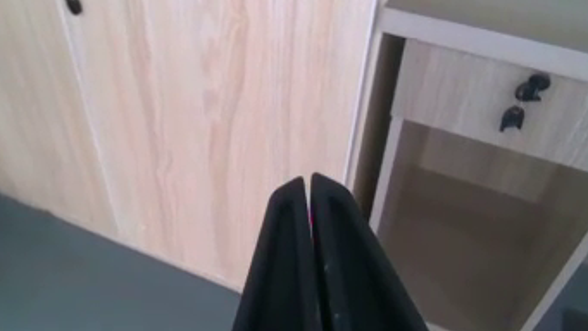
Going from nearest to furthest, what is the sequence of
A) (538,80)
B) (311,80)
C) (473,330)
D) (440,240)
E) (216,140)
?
(538,80), (311,80), (216,140), (473,330), (440,240)

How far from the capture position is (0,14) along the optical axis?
904mm

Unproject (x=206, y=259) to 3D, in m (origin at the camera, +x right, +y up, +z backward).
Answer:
(-0.174, -0.188, -1.111)

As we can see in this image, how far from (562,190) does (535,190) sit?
0.26m

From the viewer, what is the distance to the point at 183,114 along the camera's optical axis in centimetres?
88.4

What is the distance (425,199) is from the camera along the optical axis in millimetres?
1283

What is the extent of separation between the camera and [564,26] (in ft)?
2.19

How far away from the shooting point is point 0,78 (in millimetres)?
1007

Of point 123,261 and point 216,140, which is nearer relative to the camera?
point 216,140

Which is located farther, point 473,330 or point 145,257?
point 145,257

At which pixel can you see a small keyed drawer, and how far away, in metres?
(511, 97), 0.697 metres

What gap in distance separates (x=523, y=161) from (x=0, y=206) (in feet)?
3.86

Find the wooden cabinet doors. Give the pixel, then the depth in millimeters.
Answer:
(216, 56), 792 millimeters

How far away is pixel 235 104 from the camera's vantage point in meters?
0.83

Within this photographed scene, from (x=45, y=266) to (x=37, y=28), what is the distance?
55.4 cm

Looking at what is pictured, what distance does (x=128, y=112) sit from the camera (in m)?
0.93

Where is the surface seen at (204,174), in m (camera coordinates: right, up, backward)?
(-0.150, -0.018, -0.955)

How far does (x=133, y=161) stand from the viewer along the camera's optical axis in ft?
3.29

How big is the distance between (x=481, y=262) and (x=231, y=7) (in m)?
0.75
